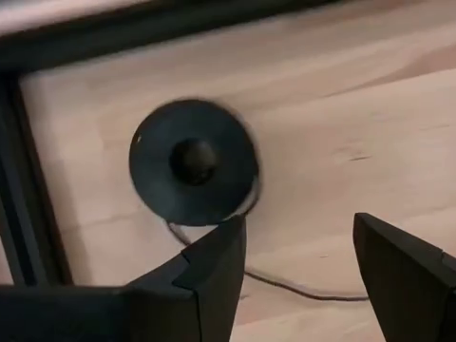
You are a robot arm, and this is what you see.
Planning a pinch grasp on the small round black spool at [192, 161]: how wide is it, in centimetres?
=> In reality, the small round black spool at [192, 161] is 7.1 cm wide.
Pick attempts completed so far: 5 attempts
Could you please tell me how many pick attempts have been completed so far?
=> So far, 5 pick attempts have been completed.
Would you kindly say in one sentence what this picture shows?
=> The picture shows a round black object resembling a spool, with a thin cord beside it, on a light wooden surface in front of two black gripper fingers.
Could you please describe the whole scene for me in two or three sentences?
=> A round, black, spool-like object with a dark hole in its centre sits on a pale wooden surface, with a thin dark cord trailing from near it towards the right. Dark edging, like part of a frame, runs along the top and left of the view. Two black gripper fingers reach in from the bottom of the picture.
